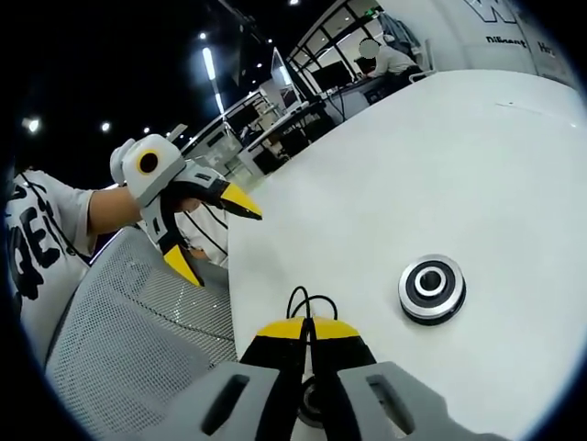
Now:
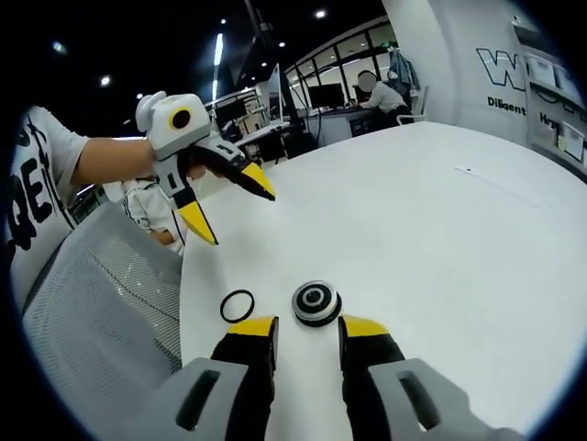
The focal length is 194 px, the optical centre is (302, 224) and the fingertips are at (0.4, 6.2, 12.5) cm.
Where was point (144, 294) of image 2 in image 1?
[197, 314]
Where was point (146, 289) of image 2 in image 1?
[201, 307]
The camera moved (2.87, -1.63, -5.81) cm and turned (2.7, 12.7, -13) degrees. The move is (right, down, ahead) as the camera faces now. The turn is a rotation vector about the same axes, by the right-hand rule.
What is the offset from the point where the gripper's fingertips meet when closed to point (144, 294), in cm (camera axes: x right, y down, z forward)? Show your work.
Same point in image 1: (197, 314)
Lens distortion: too large to triangulate
Estimated depth ≈ 19.8 cm
Right of the camera ≈ -22.9 cm
Down from the camera ≈ 10.1 cm
Offset = (right, down, depth) - fingertips = (-22.9, 10.1, 19.8) - (0.4, 6.2, 12.5) = (-23.3, 3.9, 7.3) cm
Is that point where the fingertips would close? no
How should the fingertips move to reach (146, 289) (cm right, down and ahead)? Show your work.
Same point in image 1: (201, 307)
Lens distortion: too large to triangulate
Estimated depth ≈ 20.5 cm
Right of the camera ≈ -23.0 cm
Down from the camera ≈ 9.6 cm
Offset = (right, down, depth) - fingertips = (-23.0, 9.6, 20.5) - (0.4, 6.2, 12.5) = (-23.4, 3.4, 8.0) cm
Is that point where the fingertips would close? no
